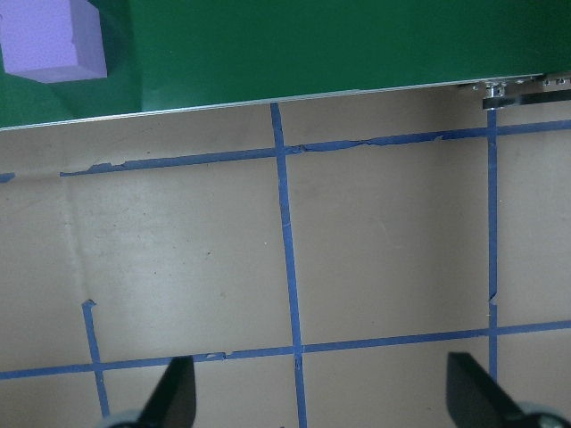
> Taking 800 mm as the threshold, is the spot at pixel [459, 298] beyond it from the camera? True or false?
false
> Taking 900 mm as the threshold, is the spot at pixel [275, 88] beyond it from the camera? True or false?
false
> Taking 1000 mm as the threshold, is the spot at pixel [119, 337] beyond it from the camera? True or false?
false
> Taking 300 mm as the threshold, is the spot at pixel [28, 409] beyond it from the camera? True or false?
true
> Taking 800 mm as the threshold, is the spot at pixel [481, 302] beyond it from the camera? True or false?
false
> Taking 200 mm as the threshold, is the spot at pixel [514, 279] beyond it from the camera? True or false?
true
